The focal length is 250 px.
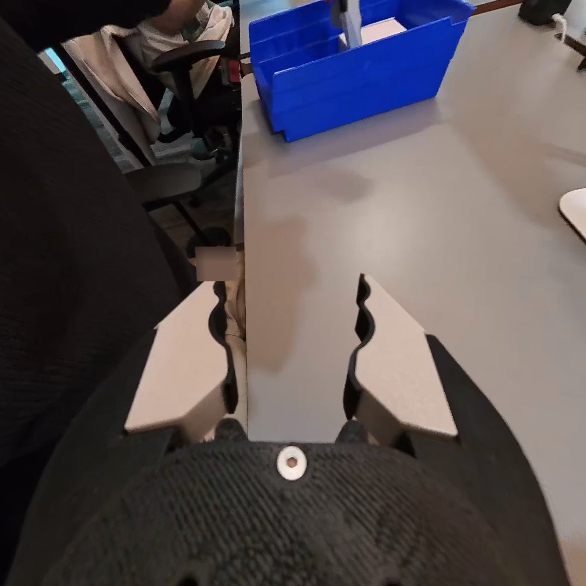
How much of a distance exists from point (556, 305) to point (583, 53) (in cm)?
49.2

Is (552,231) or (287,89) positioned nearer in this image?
(552,231)

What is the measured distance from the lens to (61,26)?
0.849 ft

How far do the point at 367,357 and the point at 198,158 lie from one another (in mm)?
1938

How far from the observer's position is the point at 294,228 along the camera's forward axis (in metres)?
0.339

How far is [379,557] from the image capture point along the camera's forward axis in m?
0.039

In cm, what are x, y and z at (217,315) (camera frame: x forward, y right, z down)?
(9.9, -3.0, 0.9)

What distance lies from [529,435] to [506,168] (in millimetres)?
319

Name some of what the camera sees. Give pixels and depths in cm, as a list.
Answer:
- table (412,222): 31.1 cm

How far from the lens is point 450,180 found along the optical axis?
0.331 m

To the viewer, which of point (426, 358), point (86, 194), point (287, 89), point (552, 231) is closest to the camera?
point (426, 358)

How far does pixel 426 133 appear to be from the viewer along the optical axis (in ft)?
1.250

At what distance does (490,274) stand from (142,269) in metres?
0.379

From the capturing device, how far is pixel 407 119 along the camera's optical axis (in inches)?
15.92

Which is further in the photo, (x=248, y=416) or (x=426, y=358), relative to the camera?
(x=248, y=416)

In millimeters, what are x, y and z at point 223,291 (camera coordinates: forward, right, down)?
(124, -35, -1)

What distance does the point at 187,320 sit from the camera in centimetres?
9.3

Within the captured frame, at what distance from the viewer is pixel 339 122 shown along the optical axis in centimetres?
41.6
